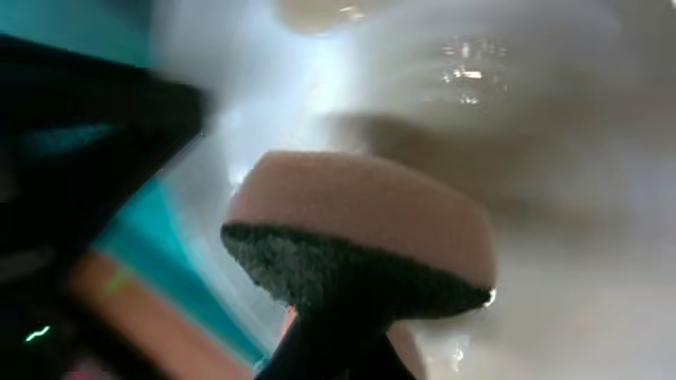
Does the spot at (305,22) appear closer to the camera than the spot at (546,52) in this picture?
no
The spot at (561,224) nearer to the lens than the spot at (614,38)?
no
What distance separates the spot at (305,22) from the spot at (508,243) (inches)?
4 in
